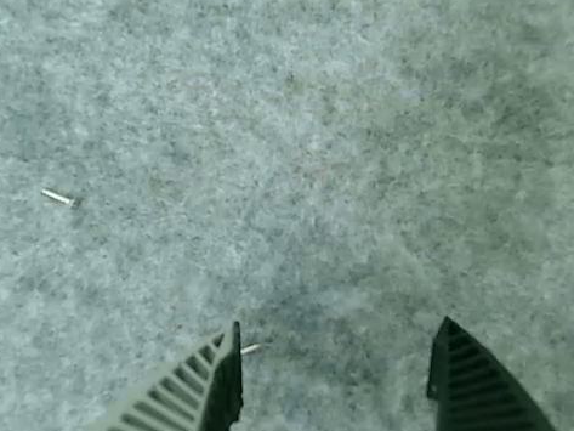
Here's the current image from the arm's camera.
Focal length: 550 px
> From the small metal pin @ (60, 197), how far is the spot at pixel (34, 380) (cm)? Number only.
4.2
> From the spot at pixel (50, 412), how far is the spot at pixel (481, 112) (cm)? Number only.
12.0
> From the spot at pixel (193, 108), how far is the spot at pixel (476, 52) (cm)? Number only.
6.6
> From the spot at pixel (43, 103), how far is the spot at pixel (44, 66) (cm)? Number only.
0.8
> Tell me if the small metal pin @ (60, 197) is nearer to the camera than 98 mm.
No.
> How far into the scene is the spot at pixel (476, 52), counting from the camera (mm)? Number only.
128
